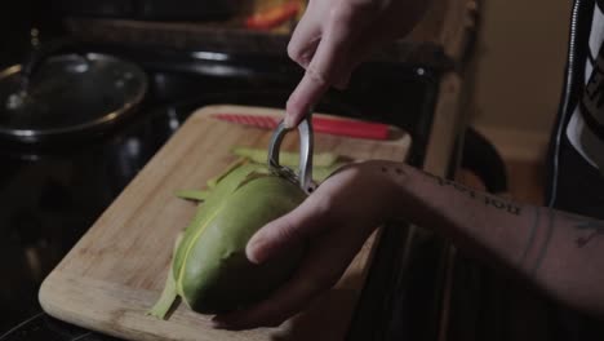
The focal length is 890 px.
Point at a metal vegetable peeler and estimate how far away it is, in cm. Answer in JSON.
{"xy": [303, 155], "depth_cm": 85.0}
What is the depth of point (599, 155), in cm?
92.8
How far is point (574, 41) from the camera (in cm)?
90.8
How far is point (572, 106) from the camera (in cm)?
94.6
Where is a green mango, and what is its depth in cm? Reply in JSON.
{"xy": [226, 242], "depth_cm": 77.7}
